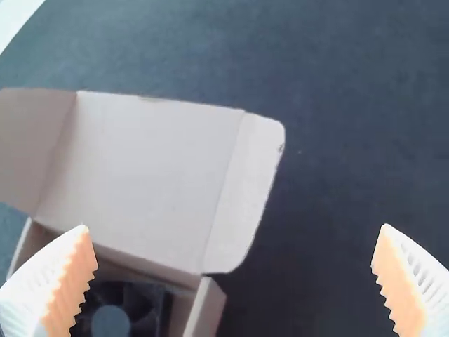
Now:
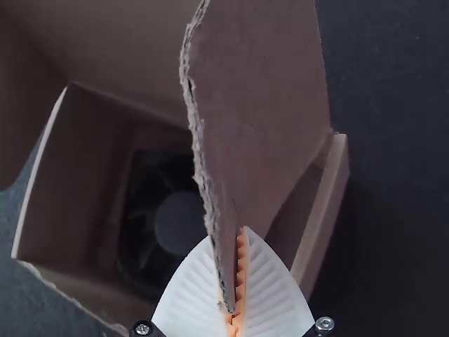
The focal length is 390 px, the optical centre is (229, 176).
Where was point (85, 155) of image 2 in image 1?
hidden
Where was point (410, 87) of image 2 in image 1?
[279, 231]
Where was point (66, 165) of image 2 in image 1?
hidden
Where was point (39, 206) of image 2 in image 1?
hidden
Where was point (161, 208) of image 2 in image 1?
[96, 316]
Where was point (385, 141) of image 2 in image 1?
[256, 273]
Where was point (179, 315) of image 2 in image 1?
out of view
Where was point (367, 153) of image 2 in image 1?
[242, 282]
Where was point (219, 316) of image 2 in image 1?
out of view
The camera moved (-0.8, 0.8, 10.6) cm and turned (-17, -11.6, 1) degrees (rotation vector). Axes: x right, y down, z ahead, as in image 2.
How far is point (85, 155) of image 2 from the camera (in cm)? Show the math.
In image 1: hidden, so can't triangulate
Estimated depth ≈ 25.6 cm
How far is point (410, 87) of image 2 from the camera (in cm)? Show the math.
In image 1: (279, 231)
Lens distortion: too large to triangulate
Estimated depth ≈ 24.0 cm
